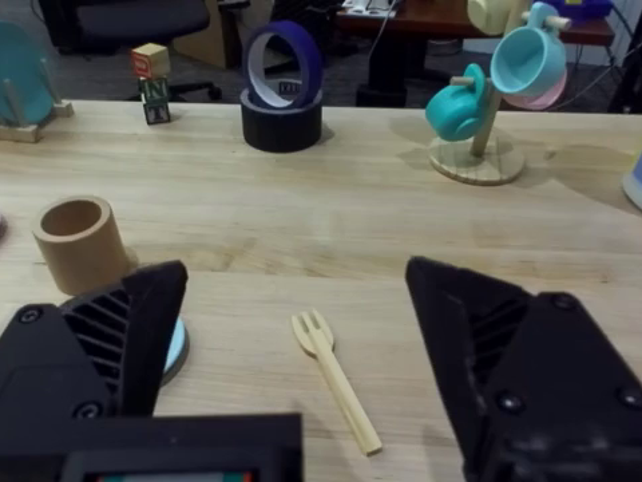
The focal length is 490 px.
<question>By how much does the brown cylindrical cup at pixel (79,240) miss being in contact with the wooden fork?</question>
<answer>14.1 cm</answer>
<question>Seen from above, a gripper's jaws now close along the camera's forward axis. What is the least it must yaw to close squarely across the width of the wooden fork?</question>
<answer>66°</answer>
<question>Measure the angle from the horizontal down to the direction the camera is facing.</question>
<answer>41°</answer>
